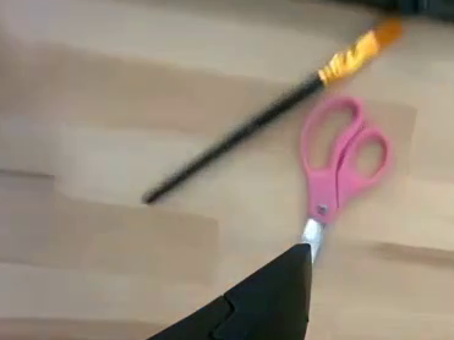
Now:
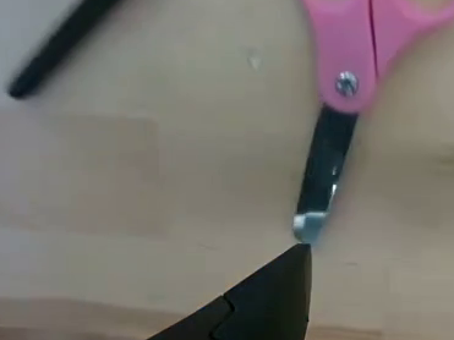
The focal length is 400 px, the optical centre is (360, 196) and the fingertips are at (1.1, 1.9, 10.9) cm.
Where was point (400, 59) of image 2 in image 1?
[349, 201]
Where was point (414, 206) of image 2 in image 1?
[356, 274]
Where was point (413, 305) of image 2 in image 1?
[352, 330]
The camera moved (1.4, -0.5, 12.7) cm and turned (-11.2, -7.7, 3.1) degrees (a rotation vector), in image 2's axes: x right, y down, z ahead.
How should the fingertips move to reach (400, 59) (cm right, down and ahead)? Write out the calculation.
Match in image 1: (349, 201)
Lens distortion: small
Without the rotation = (349, 201) rotated by (11.2, 7.7, -3.1) degrees = (401, 121)
Disparity in y = 121 - 59 = 62 px
Pixels from centre = 121 - 196 = -75 px
Depth = (focal length · move down - pixels from centre · move ahead) / disparity = (400 · (-0.5) - (-75) · 12.7) / 62 = (-200 - (-952.5)) / 62 = 752.5 / 62 = 12.1 cm
Right of the camera = (x - centre x) · depth / focal length = (400 - 360) · 12.1 / 400 = 1.2 cm
Down from the camera = (y - centre y) · depth / focal length = (59 - 196) · 12.1 / 400 = -4.1 cm
From the fingertips = (right, down, depth) - fingertips = (1.2, -4.1, 12.1) - (1.1, 1.9, 10.9) = (0.1, -6.0, 1.2) cm
Would closing now pinch that exact spot? no
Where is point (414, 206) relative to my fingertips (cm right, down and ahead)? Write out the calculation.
Match in image 1: (356, 274)
Lens distortion: small, but the shift is too small to rely on once the turn is undone
Estimated depth ≈ 14.1 cm
Right of the camera = (x - centre x) · depth / focal length = (414 - 360) · 14.1 / 400 = 1.9 cm
Down from the camera = (y - centre y) · depth / focal length = (206 - 196) · 14.1 / 400 = 0.4 cm
From the fingertips = (right, down, depth) - fingertips = (1.9, 0.4, 14.1) - (1.1, 1.9, 10.9) = (0.8, -1.5, 3.2) cm
Would closing now pinch that exact spot? no
